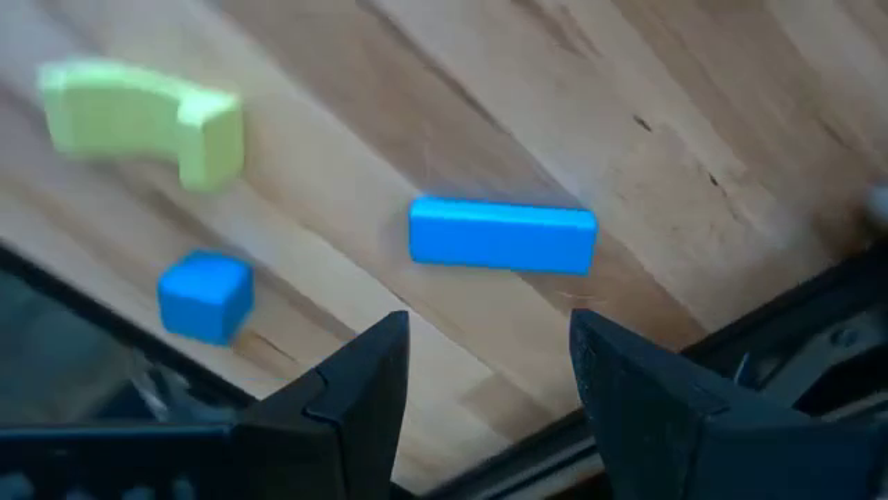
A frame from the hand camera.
- Is the yellow-green arch's pixel x-coordinate greater than half the image width?
- No
- Suppose the blue bar gets packed so it sits right over the yellow-green arch. In the photo, does the blue bar move left or right?
- Left
- To turn away from the small blue cube at pixel (x=204, y=295), should the wrist camera pan right or left?
- Right
- If the image is rotated 180 degrees, which side of the blue bar does the small blue cube at pixel (x=204, y=295) end up on: left or right?
- Right
